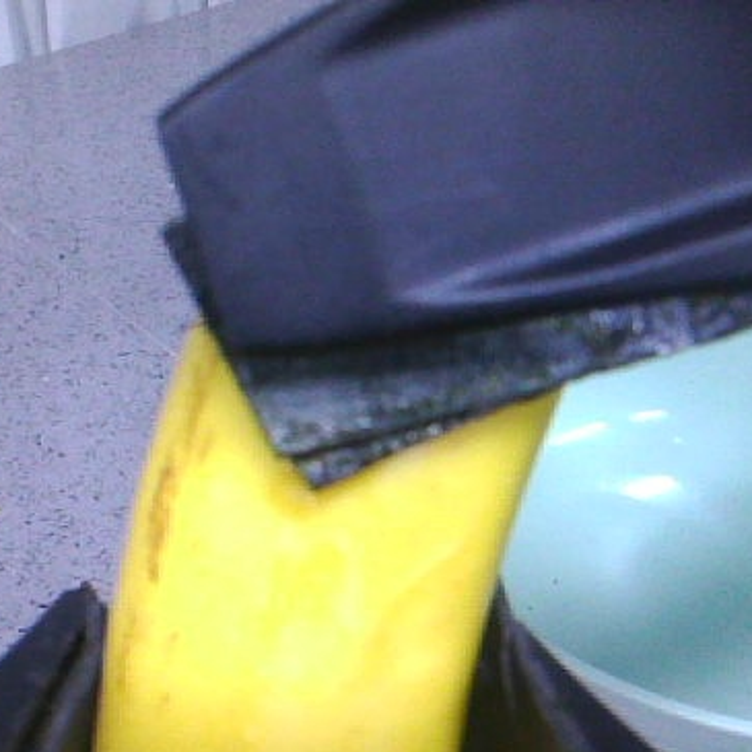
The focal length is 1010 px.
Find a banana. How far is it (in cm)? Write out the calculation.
Pixel: (295, 627)
Edges: (107, 649), (463, 718)
Span in the image = √((463 − 107)² + (718 − 649)²) = 363 px
Actual span ≈ 3.5 cm
Distance from the camera = focal length × actual span / span in the image = 1010 × 3.5 / 363 = 9.7 cm
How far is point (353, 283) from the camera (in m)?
0.081
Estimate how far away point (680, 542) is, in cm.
35.7
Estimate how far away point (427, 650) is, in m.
0.094
